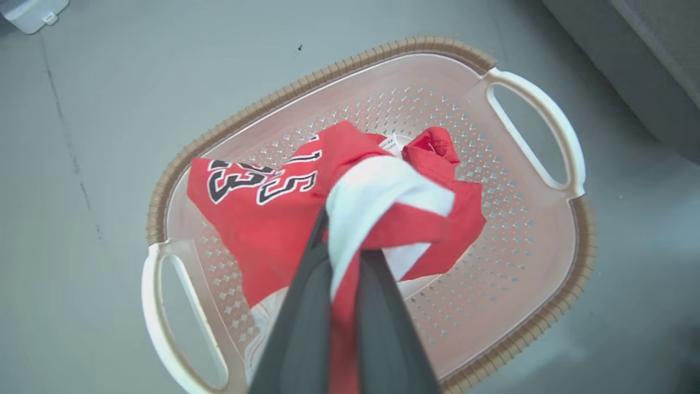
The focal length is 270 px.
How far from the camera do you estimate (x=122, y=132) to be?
0.381 meters

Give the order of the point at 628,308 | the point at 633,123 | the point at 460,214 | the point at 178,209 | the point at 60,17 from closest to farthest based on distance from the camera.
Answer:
the point at 178,209
the point at 460,214
the point at 628,308
the point at 633,123
the point at 60,17

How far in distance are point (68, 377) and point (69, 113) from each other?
379 mm

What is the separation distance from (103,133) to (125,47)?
5.68 inches

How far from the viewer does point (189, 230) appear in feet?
0.697

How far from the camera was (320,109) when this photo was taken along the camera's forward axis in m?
0.242

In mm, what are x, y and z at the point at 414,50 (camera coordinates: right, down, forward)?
(53, -112, 219)

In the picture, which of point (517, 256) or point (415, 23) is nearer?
point (517, 256)

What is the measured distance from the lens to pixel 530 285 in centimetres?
19.4

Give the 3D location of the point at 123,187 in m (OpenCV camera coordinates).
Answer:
(-0.319, 0.002, 0.366)

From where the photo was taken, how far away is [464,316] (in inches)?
8.29

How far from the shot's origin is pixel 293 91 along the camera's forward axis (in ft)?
0.699

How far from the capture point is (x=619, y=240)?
0.327 meters

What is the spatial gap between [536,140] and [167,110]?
1.724ft

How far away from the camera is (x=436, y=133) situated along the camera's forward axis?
231mm

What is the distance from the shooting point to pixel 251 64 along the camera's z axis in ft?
1.291

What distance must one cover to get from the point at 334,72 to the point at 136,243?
0.353 meters

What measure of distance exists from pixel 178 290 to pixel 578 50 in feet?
2.147

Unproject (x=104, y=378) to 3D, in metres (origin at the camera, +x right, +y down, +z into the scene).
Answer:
(-0.323, 0.254, 0.327)

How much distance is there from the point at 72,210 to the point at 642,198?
78.7 cm

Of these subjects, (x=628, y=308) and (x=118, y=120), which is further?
(x=118, y=120)

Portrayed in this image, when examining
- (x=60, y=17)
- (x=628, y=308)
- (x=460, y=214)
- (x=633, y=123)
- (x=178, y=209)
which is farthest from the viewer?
(x=60, y=17)

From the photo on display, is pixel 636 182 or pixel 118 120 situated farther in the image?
pixel 118 120
